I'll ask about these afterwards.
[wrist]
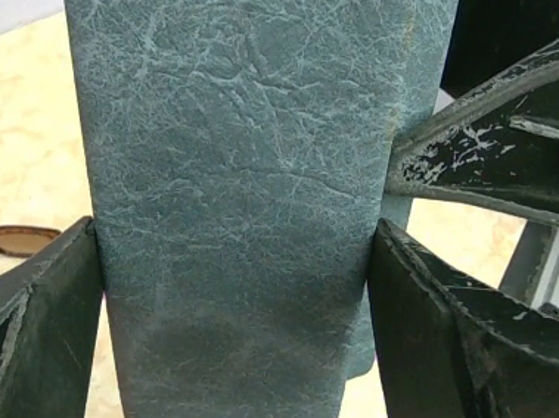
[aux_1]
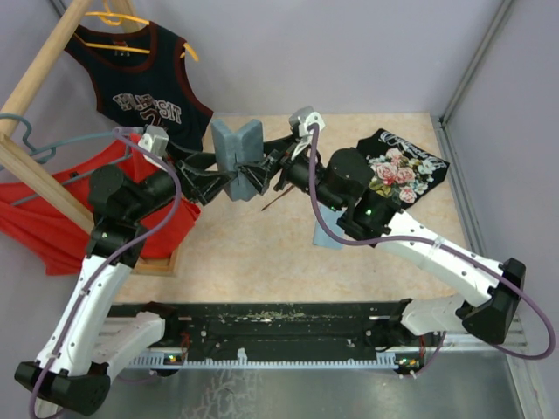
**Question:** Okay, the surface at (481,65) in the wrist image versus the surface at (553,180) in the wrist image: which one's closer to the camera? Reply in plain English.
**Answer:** The surface at (553,180) in the wrist image.

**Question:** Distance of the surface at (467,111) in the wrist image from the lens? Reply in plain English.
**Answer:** The surface at (467,111) in the wrist image sits about 13.8 centimetres away.

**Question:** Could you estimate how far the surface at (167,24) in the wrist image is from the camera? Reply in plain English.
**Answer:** That's 10.0 centimetres.

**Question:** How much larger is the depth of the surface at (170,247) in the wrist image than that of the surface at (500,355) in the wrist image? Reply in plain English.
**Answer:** About 5.5 centimetres further away.

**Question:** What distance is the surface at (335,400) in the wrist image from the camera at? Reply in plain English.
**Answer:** Maybe 16.2 centimetres.

